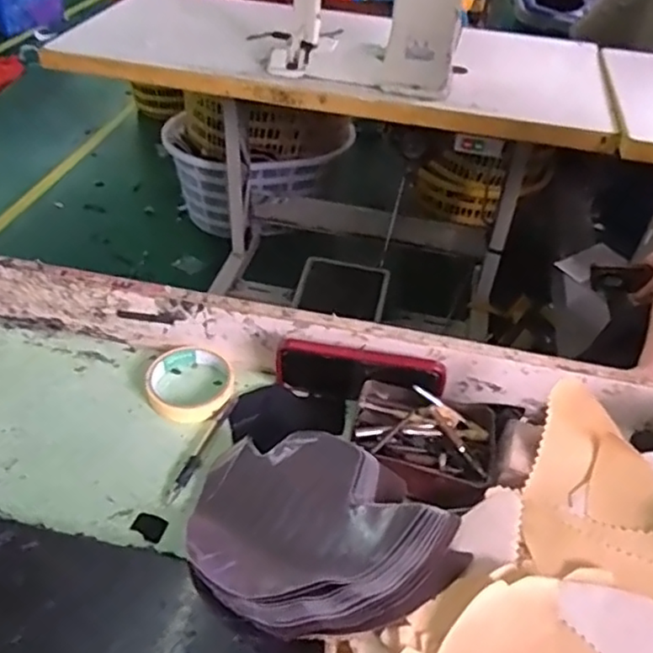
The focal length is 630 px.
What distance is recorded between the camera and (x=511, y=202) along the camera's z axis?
1806 mm

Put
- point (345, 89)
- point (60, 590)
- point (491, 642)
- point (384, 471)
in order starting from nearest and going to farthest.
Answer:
point (491, 642), point (60, 590), point (384, 471), point (345, 89)

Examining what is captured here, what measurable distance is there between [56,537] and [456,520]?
318mm

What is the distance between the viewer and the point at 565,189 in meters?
2.224

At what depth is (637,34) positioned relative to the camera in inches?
77.07

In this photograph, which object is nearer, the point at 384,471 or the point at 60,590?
the point at 60,590

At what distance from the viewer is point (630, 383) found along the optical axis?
573 millimetres

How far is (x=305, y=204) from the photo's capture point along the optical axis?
82.35 inches

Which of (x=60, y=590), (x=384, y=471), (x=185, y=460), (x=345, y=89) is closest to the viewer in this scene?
(x=60, y=590)

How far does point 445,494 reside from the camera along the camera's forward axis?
54.0cm

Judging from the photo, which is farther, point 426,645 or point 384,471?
point 384,471

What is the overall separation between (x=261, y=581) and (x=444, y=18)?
3.822ft

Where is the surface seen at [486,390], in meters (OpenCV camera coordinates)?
(0.156, 0.063, 0.616)

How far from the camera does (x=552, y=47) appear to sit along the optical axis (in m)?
1.627

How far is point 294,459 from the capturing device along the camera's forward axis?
0.533 metres

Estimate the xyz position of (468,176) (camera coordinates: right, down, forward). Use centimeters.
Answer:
(45.8, -48.6, 206.4)

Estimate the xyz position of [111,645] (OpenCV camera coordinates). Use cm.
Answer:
(-15.2, 22.5, 43.3)

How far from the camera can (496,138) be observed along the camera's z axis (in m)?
1.305

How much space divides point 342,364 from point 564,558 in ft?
0.909

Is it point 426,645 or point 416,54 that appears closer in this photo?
point 426,645

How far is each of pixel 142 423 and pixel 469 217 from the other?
1.787 meters

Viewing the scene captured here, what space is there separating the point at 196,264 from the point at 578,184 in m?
1.364

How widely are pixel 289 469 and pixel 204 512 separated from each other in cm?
8.0
